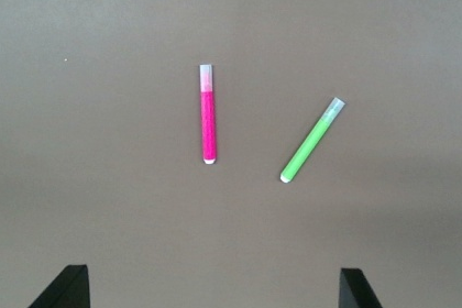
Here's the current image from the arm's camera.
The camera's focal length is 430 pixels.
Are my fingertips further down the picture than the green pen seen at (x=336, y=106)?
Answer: yes
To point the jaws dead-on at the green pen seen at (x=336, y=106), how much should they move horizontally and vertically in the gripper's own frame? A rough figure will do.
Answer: 13 cm to the right and 4 cm up
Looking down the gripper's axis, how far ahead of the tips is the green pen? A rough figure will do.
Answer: 40 cm
